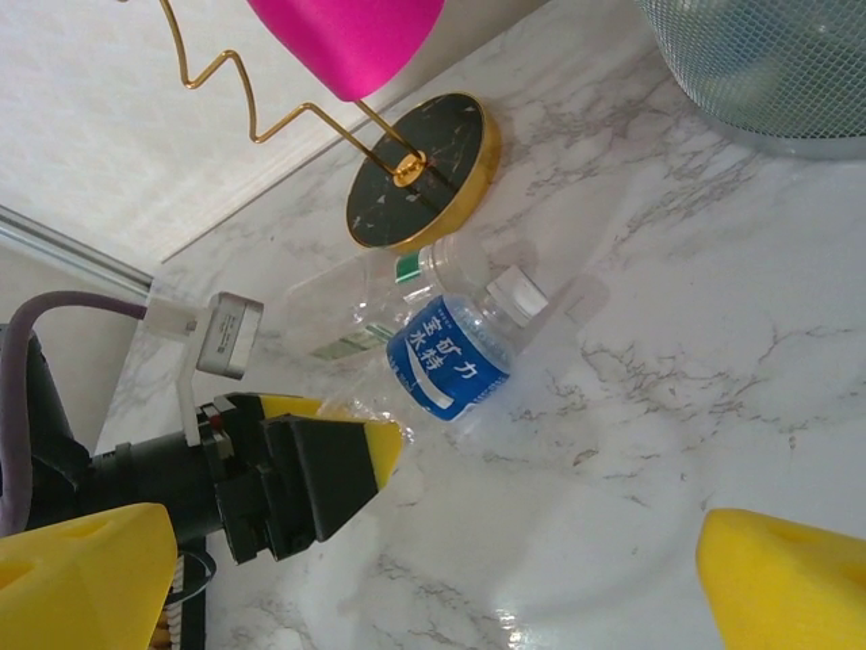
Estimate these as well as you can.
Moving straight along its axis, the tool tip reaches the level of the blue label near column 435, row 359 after 19 cm.
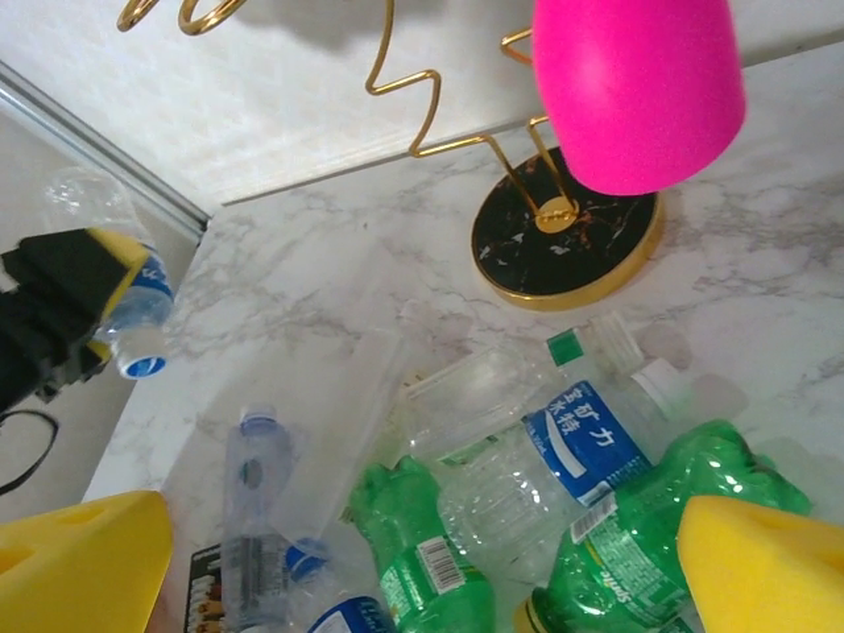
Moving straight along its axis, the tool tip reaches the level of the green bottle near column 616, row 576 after 10 cm.
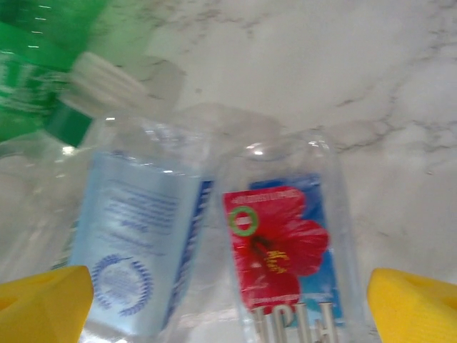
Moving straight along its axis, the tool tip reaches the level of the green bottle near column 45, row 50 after 9 cm.
